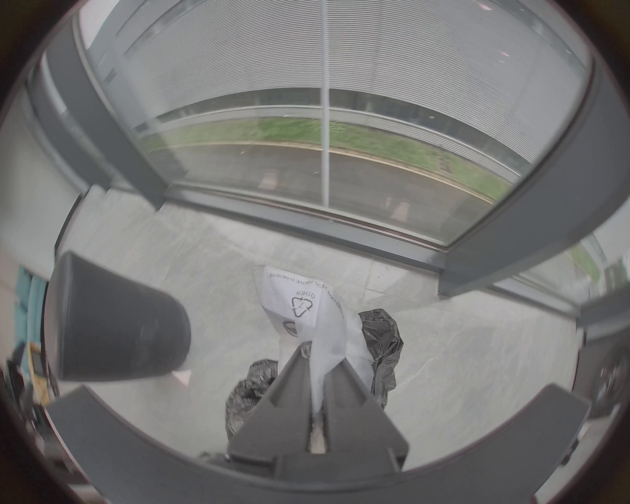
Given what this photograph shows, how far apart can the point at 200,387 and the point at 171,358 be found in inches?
5.69

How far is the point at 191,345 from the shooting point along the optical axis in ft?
1.58

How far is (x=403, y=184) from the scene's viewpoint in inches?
15.57

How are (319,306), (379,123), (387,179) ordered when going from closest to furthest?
(319,306) → (379,123) → (387,179)

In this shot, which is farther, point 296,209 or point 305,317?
point 296,209

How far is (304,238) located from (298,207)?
118 millimetres

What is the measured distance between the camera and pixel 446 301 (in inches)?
19.85

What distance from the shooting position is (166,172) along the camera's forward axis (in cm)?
67.4

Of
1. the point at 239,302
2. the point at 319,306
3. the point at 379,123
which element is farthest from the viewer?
the point at 239,302

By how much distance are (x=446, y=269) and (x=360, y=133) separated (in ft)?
1.67

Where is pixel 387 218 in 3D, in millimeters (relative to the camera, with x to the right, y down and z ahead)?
(240, -115, 527)

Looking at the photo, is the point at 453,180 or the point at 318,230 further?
the point at 318,230

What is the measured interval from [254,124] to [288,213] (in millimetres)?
325

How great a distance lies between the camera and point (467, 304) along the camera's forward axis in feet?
1.61

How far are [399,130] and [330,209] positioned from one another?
34.3 cm

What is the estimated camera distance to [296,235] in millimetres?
634

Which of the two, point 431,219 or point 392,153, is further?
point 431,219

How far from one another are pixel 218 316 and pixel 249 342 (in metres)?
0.14

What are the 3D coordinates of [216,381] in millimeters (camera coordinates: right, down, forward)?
(-324, 424, 436)

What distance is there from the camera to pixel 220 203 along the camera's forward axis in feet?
2.21

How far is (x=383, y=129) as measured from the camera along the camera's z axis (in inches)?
11.46

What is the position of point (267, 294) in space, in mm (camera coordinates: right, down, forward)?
(-24, 21, 83)

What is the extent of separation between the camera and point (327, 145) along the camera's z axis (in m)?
0.37
